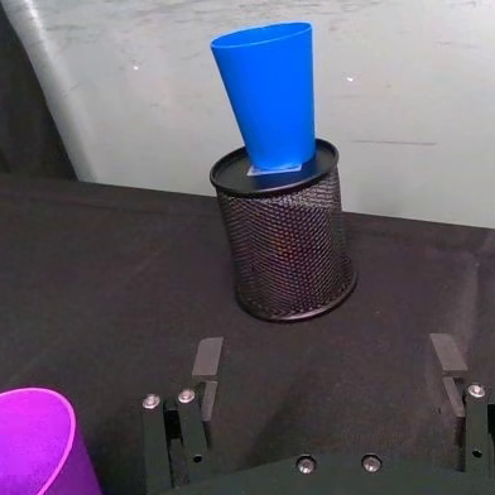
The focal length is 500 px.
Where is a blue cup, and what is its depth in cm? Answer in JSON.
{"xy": [263, 62], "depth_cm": 27.6}
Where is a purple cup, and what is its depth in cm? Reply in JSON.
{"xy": [14, 443], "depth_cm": 19.9}
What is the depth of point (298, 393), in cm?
27.4
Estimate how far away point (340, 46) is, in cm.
65.1
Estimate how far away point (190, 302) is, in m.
0.36
